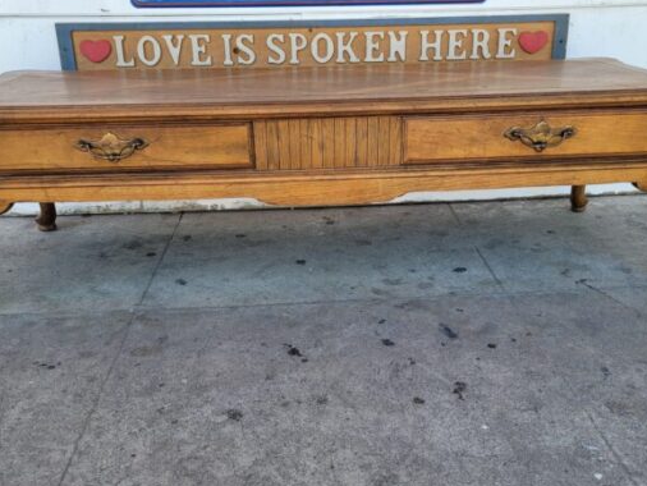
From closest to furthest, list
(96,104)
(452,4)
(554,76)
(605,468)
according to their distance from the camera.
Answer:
1. (605,468)
2. (96,104)
3. (554,76)
4. (452,4)

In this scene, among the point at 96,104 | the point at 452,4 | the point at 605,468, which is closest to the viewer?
the point at 605,468

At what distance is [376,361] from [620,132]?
1.12m

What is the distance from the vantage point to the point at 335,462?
1.51 m

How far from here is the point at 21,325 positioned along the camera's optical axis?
7.11ft

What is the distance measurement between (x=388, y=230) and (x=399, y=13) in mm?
1028

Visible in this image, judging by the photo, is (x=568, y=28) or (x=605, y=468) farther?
(x=568, y=28)

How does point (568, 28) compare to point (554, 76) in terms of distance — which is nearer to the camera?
point (554, 76)

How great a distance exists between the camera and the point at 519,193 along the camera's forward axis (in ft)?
10.9

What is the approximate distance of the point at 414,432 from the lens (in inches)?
63.2

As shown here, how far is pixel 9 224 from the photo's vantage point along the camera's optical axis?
3152 mm

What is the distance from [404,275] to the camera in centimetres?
251

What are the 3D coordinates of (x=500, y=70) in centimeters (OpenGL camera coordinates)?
(72, 69, -255)

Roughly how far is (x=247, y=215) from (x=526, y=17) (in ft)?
5.47

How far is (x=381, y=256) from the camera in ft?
8.85

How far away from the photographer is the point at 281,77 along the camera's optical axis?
2.49 m

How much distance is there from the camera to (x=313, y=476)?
1466 mm

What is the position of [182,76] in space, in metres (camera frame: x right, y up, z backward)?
(-0.58, 0.68, -2.57)

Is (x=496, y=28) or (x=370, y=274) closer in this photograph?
(x=370, y=274)

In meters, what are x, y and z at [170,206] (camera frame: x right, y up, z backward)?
(-0.80, 0.19, -3.27)

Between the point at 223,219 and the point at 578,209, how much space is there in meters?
1.79

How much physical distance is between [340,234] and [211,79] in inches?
36.8

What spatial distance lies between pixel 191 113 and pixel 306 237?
111 cm
